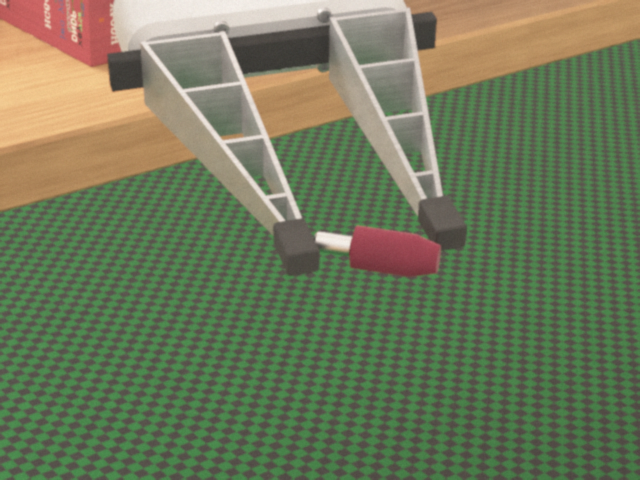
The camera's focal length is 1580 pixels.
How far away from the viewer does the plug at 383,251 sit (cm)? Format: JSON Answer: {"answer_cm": 42}
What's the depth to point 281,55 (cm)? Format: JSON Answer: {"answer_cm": 51}
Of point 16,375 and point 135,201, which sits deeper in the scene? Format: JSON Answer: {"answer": "point 135,201"}
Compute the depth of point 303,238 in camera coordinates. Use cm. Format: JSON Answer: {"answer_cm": 42}
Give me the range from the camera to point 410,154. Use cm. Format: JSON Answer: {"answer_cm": 282}
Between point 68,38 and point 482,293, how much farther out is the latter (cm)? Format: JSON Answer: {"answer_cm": 160}
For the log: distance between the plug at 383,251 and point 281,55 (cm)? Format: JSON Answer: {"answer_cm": 11}
